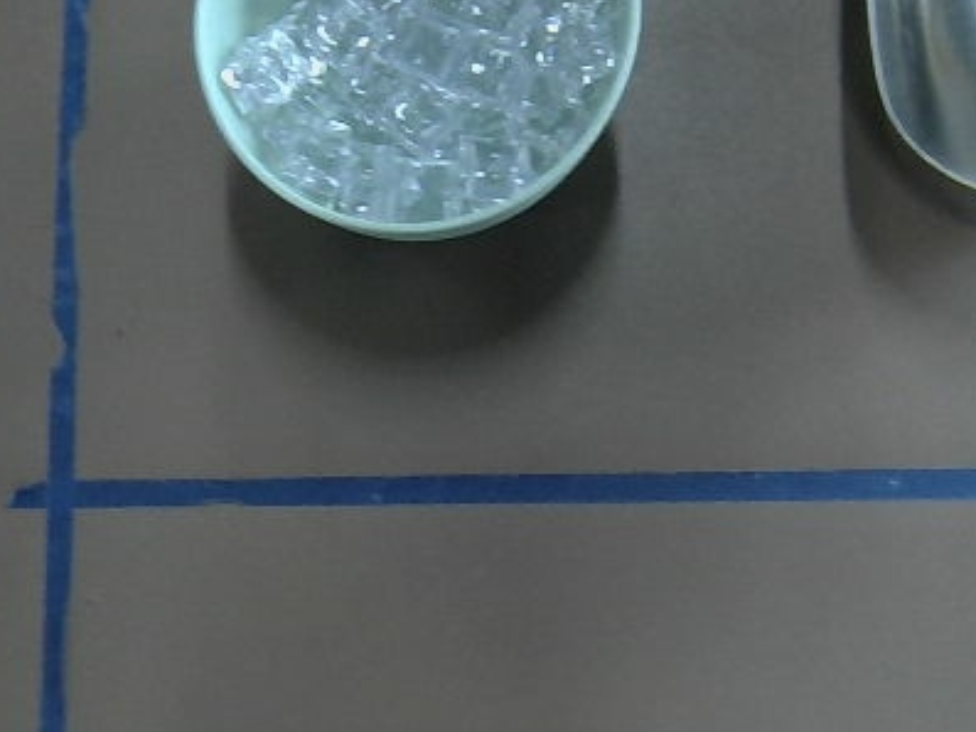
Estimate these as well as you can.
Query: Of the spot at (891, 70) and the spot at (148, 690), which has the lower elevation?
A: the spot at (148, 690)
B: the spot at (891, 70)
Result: A
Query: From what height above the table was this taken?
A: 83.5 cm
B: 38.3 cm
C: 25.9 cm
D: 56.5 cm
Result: B
